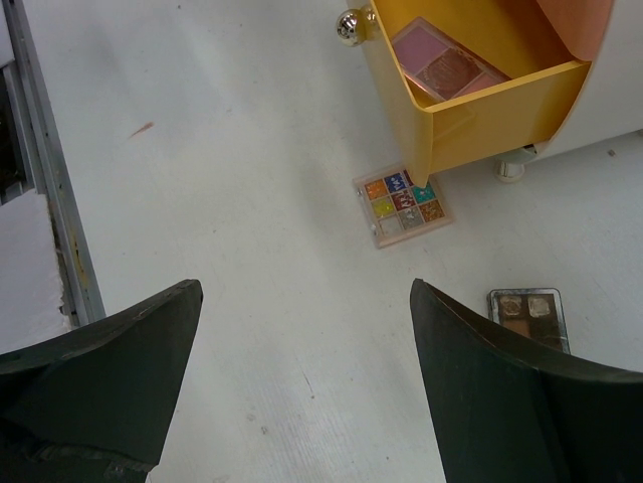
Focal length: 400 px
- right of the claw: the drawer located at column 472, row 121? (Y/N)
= Y
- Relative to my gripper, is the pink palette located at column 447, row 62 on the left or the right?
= right
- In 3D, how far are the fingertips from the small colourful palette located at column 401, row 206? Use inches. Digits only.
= 8.9
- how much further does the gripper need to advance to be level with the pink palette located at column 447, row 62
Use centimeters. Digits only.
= 19.1
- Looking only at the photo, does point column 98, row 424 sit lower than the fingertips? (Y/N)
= Y
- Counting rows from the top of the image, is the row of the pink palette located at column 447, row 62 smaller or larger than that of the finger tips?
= smaller
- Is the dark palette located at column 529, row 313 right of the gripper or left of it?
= right
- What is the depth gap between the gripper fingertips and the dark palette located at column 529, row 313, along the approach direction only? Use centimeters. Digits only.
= 7.2
